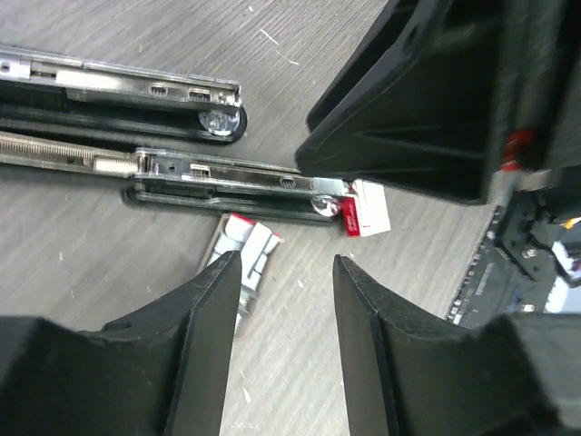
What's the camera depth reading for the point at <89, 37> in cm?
21.7 cm.
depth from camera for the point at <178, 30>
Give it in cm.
About 24.3 cm.
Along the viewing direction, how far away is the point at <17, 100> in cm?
It's 18.1 cm away.
